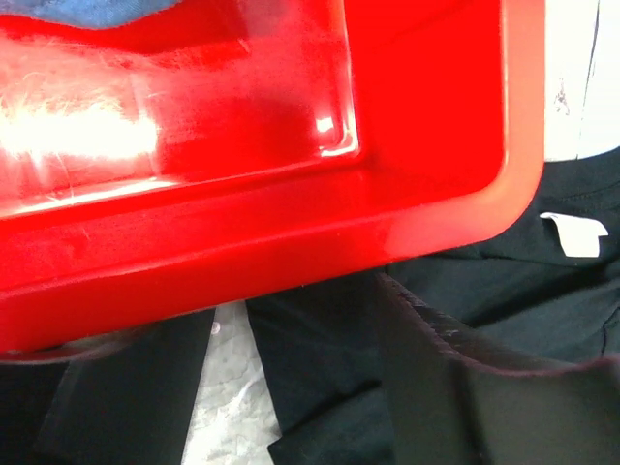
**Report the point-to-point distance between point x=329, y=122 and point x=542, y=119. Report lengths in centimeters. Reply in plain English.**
Close to 8.0 cm.

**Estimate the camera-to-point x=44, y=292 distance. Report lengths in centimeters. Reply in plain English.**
It's roughly 7.3 cm from the lens.

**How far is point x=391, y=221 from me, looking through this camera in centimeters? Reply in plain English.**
Roughly 9.0 cm.

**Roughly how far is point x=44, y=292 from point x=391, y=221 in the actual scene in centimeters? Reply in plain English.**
That's roughly 7.5 cm.

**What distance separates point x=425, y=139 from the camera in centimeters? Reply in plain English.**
The depth is 12.0 cm.

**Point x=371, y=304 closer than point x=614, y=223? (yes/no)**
yes

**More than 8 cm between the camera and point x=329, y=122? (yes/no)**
yes

